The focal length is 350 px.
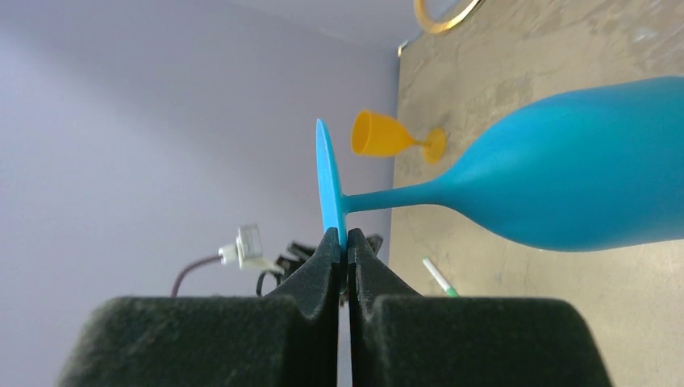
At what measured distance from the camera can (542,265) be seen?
17.89 inches

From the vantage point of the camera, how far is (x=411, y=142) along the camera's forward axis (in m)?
0.682

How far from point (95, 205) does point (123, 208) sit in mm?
46

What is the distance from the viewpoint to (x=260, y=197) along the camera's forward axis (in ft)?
2.498

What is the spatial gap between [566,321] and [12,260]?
823mm

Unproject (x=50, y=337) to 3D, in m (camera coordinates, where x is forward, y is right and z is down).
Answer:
(0.601, -0.518, 0.240)

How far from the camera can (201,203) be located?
71.5 centimetres

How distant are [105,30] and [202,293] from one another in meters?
0.555

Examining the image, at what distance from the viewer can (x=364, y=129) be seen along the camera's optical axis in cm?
65.7

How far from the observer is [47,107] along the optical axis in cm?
63.4

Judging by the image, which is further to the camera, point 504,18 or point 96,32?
point 96,32

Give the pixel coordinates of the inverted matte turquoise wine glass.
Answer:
(581, 186)

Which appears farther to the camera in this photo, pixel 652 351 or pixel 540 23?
pixel 540 23

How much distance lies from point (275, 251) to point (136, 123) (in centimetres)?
37.8

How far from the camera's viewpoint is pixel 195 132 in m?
0.725

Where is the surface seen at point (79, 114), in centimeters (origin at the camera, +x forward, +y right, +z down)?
(65.2, -50.7, -16.1)

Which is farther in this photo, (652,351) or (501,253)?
(501,253)

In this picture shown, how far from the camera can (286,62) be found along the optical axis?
81.8 centimetres
